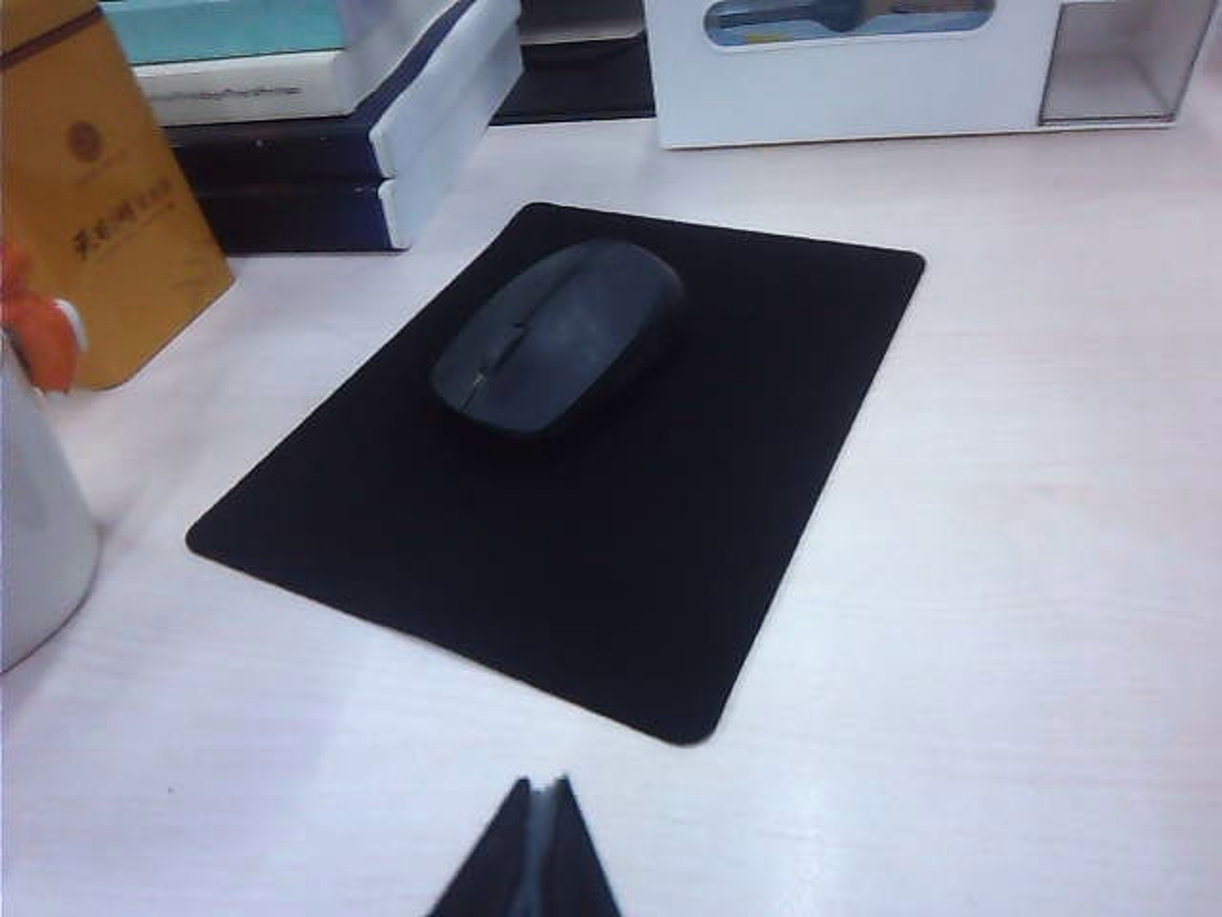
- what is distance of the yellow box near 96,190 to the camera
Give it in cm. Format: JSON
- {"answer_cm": 32.0}
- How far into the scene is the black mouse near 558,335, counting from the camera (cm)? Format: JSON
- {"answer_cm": 28.3}
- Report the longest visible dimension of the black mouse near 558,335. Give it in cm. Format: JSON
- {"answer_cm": 9.0}
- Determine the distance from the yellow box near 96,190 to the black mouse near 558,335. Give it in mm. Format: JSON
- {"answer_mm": 185}
